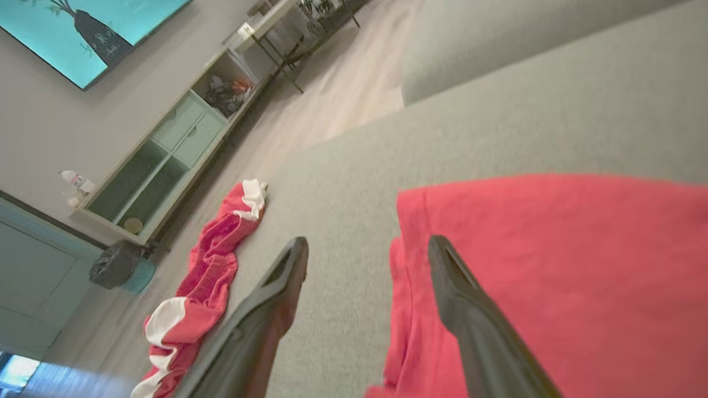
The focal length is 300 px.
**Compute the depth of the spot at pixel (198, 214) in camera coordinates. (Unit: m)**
1.88 meters

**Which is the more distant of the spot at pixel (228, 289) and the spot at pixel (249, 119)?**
The spot at pixel (249, 119)

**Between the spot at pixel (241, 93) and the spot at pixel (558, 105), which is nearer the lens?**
The spot at pixel (558, 105)

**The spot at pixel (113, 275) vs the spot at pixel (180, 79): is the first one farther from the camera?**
Nope

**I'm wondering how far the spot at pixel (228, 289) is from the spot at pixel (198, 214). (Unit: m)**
1.69 meters

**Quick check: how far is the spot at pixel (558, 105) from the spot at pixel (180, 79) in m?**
2.61 meters

